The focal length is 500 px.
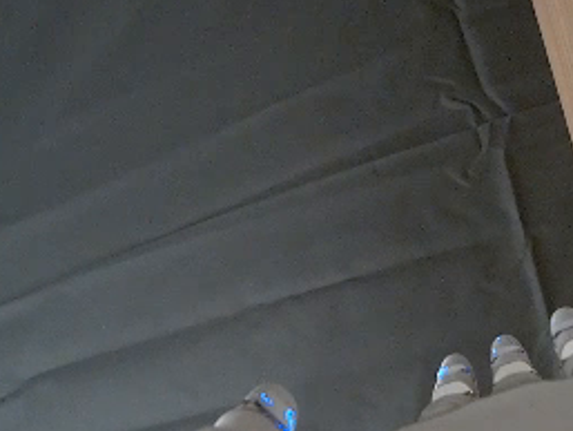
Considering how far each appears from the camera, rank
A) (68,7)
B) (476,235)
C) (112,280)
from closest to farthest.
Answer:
(476,235), (112,280), (68,7)

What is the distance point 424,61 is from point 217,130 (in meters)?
0.23

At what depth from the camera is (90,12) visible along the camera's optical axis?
70.8 cm

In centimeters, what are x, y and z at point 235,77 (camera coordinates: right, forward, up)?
(-4.7, 60.0, 13.7)

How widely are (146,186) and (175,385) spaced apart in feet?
0.66

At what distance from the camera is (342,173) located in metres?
0.52

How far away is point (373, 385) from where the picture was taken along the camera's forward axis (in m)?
0.47

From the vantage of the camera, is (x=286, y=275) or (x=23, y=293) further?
(x=23, y=293)

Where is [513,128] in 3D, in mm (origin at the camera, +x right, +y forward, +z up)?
(222, 459, 82)

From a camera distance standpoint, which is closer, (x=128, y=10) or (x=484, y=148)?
(x=484, y=148)

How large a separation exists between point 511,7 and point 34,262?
578mm

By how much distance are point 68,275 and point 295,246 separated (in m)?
0.26

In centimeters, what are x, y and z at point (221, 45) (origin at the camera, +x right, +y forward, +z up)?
(-6.1, 61.6, 17.1)

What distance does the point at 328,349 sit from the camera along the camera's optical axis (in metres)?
0.49

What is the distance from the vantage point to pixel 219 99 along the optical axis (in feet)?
1.98

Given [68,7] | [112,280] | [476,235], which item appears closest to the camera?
[476,235]

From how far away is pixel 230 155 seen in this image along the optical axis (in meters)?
0.58

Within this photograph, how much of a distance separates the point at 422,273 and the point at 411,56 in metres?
0.21

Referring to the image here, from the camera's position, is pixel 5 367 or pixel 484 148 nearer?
pixel 484 148

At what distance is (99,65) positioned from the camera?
68.3 centimetres

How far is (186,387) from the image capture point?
54.7cm

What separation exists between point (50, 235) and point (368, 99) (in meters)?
0.39

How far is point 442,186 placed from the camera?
477mm
